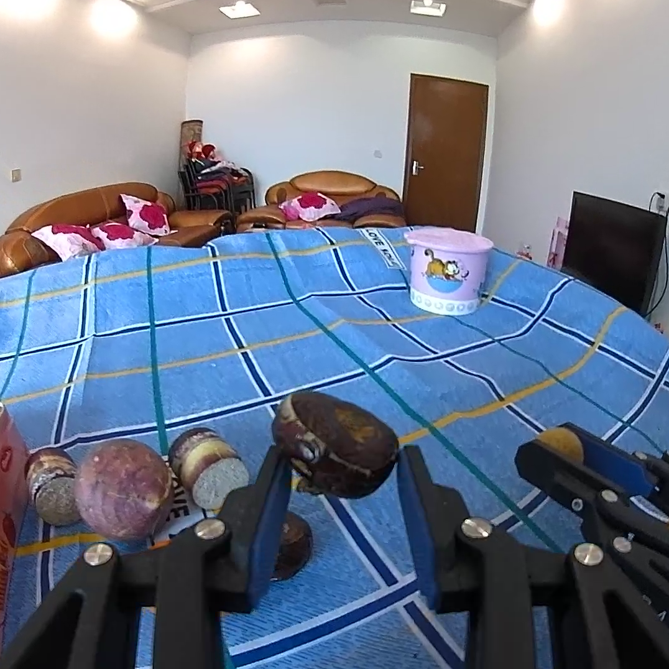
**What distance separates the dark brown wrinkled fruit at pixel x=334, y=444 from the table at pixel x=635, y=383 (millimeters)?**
325 mm.

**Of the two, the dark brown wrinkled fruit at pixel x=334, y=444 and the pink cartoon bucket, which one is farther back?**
The pink cartoon bucket.

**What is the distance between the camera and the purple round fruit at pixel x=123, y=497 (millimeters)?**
133 mm.

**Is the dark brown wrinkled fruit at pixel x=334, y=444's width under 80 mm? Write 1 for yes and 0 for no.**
1

